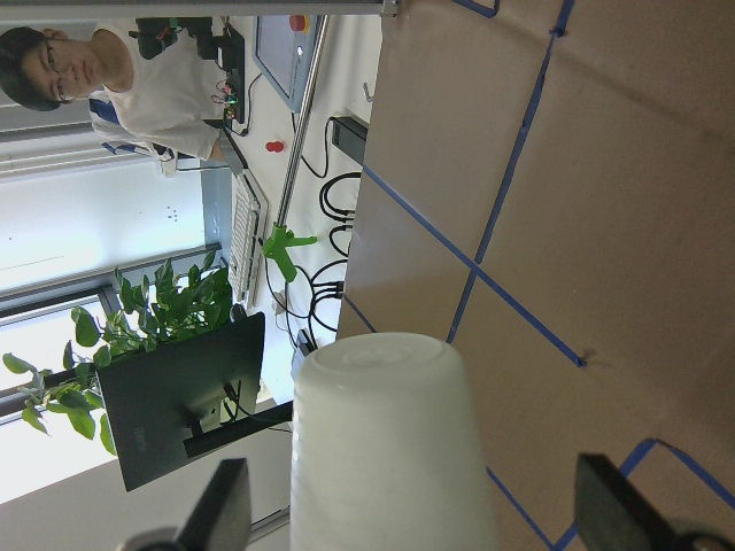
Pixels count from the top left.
From where the picture was taken, the cup near (385, 449) is about 15.2cm away.
From where the picture was taken, the surface at (171, 131) is about 156.8cm away.
From where the picture was taken, the surface at (436, 507) is about 15.2cm away.
From where the picture was taken, the surface at (267, 268) is about 131.7cm away.
From where the picture was taken, the surface at (134, 431) is about 107.5cm away.
